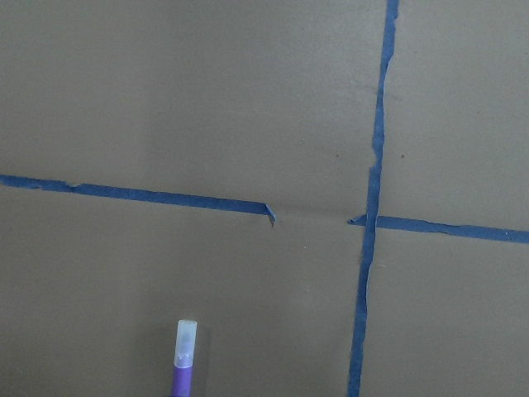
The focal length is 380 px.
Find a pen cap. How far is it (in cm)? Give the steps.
Position in the image: (186, 334)
Edge pixels: (183, 367), (187, 320)
Apparent span = √((187 − 183)² + (367 − 320)²) = 47 px
Physical span ≈ 3.7 cm
Depth = focal length × physical span ÷ apparent span = 380 × 3.7 ÷ 47 = 29.9 cm
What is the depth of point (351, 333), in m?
0.318
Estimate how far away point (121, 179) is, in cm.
34.1
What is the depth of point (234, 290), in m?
0.327
